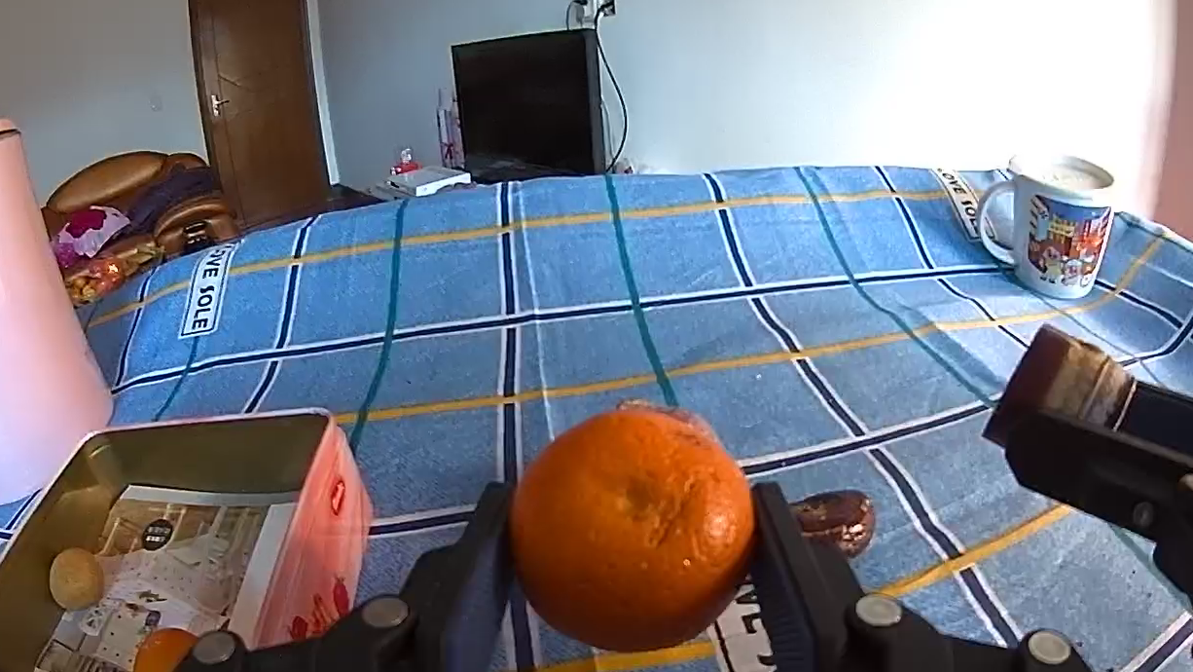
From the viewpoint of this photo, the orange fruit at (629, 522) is 3.6 inches away.
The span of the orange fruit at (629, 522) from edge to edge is 1.7 inches.
